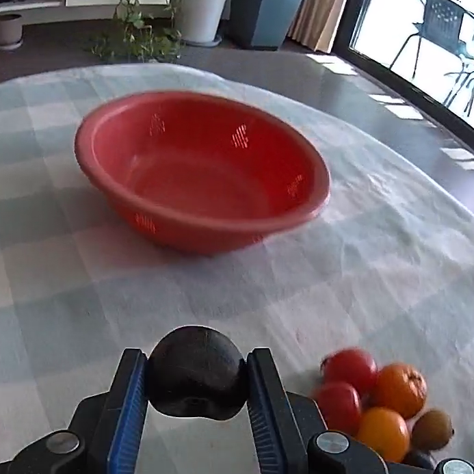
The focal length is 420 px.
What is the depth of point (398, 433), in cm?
19.7
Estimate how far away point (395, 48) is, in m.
2.313
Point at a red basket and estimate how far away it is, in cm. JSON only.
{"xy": [210, 176], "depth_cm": 39.0}
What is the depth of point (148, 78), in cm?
53.3
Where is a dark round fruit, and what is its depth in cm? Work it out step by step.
Position in the image: (195, 371)
Endpoints: (196, 326), (196, 416)
Span in pixels = 416 - 326 = 90 px
Actual span ≈ 2.6 cm
Depth = focal length · actual span / span in pixels = 420 · 2.6 / 90 = 12.1 cm
